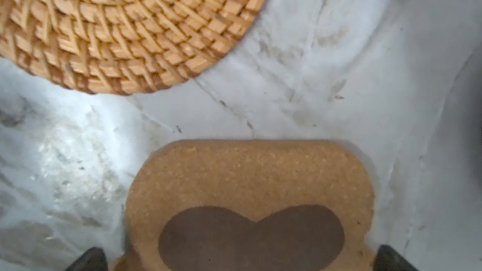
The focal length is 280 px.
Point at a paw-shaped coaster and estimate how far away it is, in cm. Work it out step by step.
Location: (244, 269)
Edge pixels: (132, 246), (365, 246)
Size in pixels = 365 - 132 = 233 px
Physical size: about 8.7 cm
Distance from the camera = focal length * physical size / size in pixels = 280 * 8.7 / 233 = 10.5 cm
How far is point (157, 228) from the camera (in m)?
0.097
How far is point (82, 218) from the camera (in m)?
0.101
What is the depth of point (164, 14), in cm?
8.2
